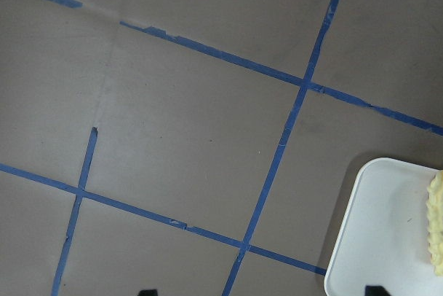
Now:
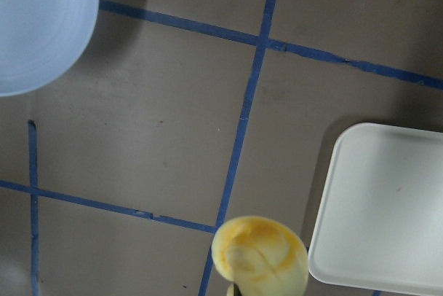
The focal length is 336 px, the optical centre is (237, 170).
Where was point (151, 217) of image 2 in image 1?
[185, 227]
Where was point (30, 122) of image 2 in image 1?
[93, 129]
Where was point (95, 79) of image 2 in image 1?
[160, 98]
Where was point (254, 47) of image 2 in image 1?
[298, 87]
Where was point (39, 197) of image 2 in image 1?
[83, 199]
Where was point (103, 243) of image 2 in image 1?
[134, 250]
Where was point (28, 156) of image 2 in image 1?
[83, 159]
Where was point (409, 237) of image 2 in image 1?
[415, 266]
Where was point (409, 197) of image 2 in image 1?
[417, 228]
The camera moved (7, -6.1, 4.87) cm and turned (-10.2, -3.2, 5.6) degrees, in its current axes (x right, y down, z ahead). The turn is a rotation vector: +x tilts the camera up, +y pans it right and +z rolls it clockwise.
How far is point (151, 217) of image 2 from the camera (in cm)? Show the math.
Match in image 1: (185, 227)
Lens distortion: small
With the camera's turn undone = (185, 227) rotated by (10.2, 3.2, -5.6) degrees = (208, 170)
Parallax in x = 208 − 151 = 57 px
Pixels from centre = 208 − 237 = -29 px
Depth = (focal length × move right − pixels from centre × move ahead) ÷ parallax = (336 × 7 − (-29) × 4.87) ÷ 57 = (2352 − (-141.23)) ÷ 57 = 2493.23 ÷ 57 = 43.7 cm
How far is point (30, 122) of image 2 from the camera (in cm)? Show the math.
Match in image 1: (93, 129)
Lens distortion: small
With the camera's turn undone = (93, 129) rotated by (10.2, 3.2, -5.6) degrees = (104, 82)
Parallax in x = 104 − 30 = 74 px
Pixels from centre = 104 − 237 = -133 px
Depth = (focal length × move right − pixels from centre × move ahead) ÷ parallax = (336 × 7 − (-133) × 4.87) ÷ 74 = (2352 − (-647.71)) ÷ 74 = 2999.71 ÷ 74 = 40.5 cm
